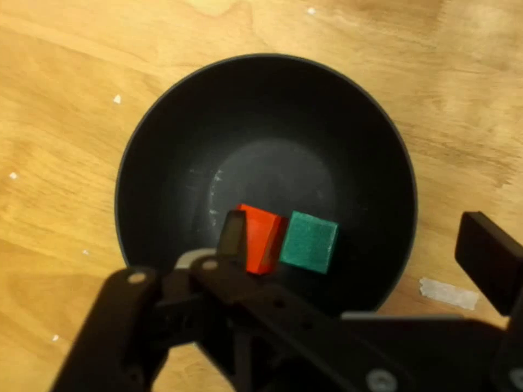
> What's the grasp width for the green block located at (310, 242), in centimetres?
A grasp on the green block located at (310, 242) requires a jaw opening of about 3.3 centimetres.
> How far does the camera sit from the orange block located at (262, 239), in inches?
The orange block located at (262, 239) lies at roughly 9.9 inches from the camera.
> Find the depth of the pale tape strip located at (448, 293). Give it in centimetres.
In this image, the depth of the pale tape strip located at (448, 293) is roughly 27.3 centimetres.
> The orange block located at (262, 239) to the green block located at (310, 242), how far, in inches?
The real-world distance between the orange block located at (262, 239) and the green block located at (310, 242) is approximately 1.2 inches.
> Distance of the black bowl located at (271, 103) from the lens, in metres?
The estimated depth of the black bowl located at (271, 103) from the camera is 0.265 metres.
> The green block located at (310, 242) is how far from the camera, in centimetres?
The estimated depth of the green block located at (310, 242) from the camera is 26.1 centimetres.
